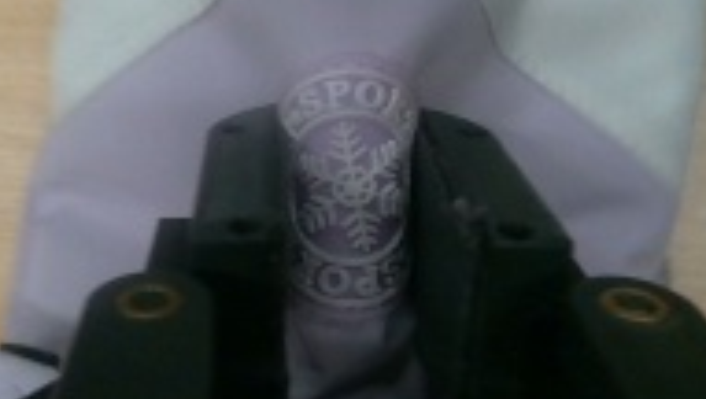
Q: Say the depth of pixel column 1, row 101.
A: ~6.0 in
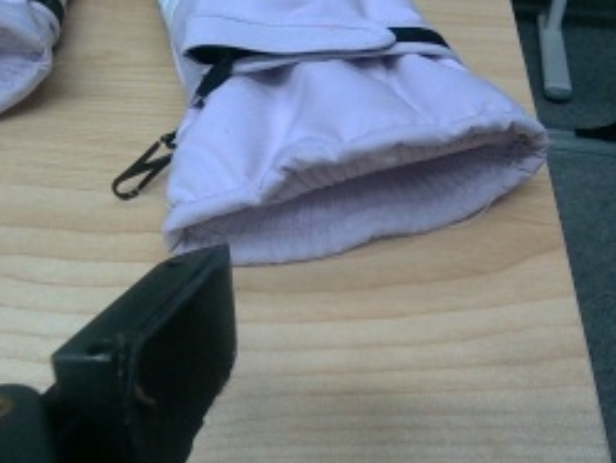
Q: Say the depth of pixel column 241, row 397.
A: ~5.2 in
